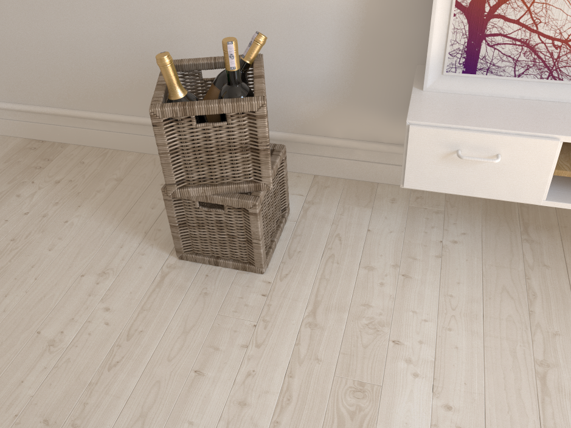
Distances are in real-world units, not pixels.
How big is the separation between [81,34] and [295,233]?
100cm

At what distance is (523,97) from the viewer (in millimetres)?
1359

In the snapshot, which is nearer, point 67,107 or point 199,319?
point 199,319

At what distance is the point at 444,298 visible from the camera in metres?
1.46

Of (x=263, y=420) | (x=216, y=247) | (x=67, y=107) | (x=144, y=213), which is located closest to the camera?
(x=263, y=420)

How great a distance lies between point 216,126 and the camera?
4.22ft

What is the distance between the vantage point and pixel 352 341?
1368 millimetres

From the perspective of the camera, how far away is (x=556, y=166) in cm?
130

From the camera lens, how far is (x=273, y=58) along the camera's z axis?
166cm

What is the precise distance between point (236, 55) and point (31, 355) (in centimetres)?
91

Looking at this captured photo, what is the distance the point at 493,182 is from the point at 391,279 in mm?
385

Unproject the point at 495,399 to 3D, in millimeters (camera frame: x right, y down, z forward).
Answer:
(468, 409, 1238)

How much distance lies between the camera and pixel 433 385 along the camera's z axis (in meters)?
1.27

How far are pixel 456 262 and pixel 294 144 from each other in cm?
66

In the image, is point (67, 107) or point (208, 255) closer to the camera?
point (208, 255)

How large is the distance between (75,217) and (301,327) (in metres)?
0.87

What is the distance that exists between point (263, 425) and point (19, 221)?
3.60ft

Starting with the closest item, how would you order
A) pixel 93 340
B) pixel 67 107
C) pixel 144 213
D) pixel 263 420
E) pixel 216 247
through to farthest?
1. pixel 263 420
2. pixel 93 340
3. pixel 216 247
4. pixel 144 213
5. pixel 67 107

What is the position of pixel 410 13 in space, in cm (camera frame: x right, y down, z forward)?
(35, -56, 145)

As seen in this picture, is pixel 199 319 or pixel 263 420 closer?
pixel 263 420

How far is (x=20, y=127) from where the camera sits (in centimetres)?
216

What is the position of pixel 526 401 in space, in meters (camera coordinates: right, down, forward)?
(0.53, 0.41, 1.23)

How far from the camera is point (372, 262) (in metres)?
1.57
